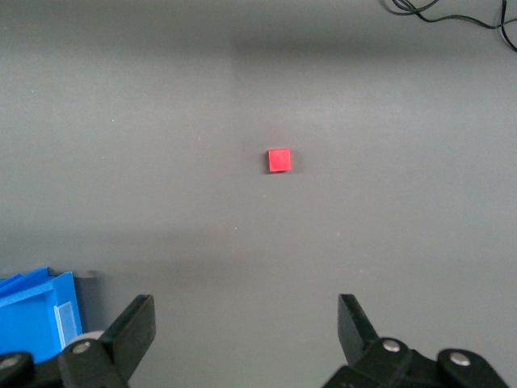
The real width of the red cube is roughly 3.5 centimetres.
